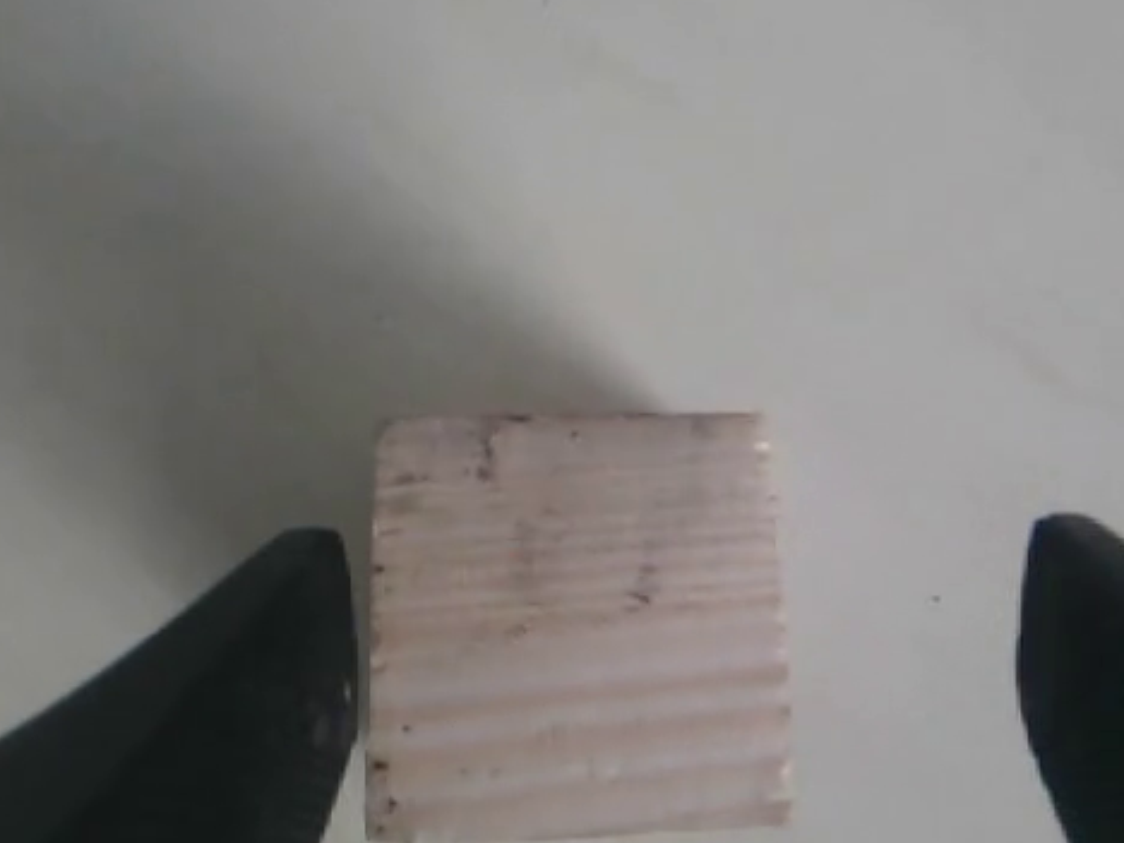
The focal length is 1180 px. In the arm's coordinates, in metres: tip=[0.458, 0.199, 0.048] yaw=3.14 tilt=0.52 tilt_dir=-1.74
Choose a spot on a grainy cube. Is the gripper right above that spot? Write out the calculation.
Grainy cube: pixel (577, 613)
Where the gripper would land: (659, 586)
Offset right in the picture ~ -0.010 m
Offset up in the picture ~ -0.003 m
Picture right, in the arm's axes = (cos(yaw), sin(yaw)) = (cos(3.14), sin(3.14)) = (-1.000, 0.002)
Picture up, in the arm's axes = (-sin(yaw), cos(yaw)) = (-0.002, -1.000)
Move = offset right * picture right + offset up * picture up = -0.010 * (-1.000, 0.002) + (-0.003) * (-0.002, -1.000) = (0.010, 0.003) m
New position = tip + move = (0.458, 0.199) + (0.010, 0.003) = (0.468, 0.202) m
Distance to move = sqrt(0.010**2 + 0.003**2) = 0.010 m
Lined up (within 0.02 m)? 0.010 < 0.02, so yes
